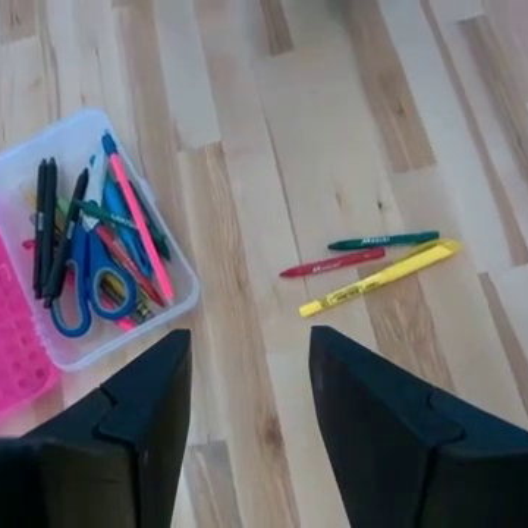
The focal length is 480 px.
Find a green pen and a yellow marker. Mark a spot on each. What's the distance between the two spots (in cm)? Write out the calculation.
Green pen: at (409, 239), depth ≈ 38.9 cm
Yellow marker: at (436, 250), depth ≈ 38.0 cm
Offset in the image plane ≈ 2.0 cm
Depth offset = 38.9 - 38.0 = 0.9 cm
Distance = √(offset in the image plane² + depth offset²) = √(2.0² + 0.9²) = 2.2 cm
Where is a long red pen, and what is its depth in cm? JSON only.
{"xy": [351, 258], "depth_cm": 39.5}
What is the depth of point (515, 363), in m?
0.355
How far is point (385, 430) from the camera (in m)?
0.070
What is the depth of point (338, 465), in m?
0.089
